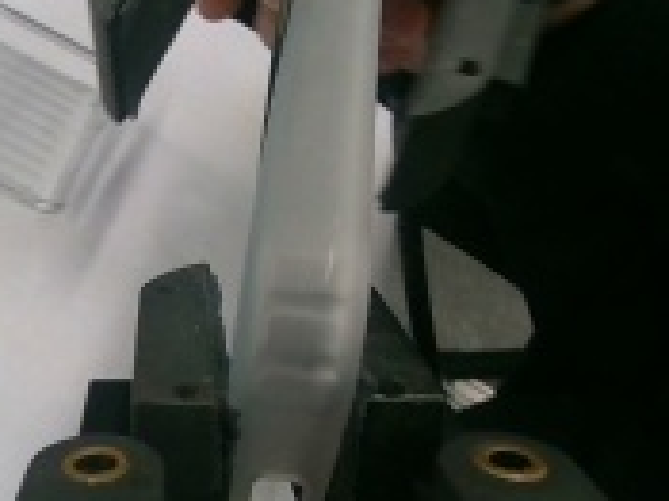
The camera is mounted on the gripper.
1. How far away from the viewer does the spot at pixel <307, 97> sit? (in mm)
approx. 96 mm
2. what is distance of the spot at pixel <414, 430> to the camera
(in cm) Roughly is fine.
approx. 8 cm
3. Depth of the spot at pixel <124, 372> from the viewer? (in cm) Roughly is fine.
approx. 29 cm
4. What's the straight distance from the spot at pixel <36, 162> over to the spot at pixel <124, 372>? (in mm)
approx. 103 mm
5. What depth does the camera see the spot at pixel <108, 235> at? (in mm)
approx. 327 mm
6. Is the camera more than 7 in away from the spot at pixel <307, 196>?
no
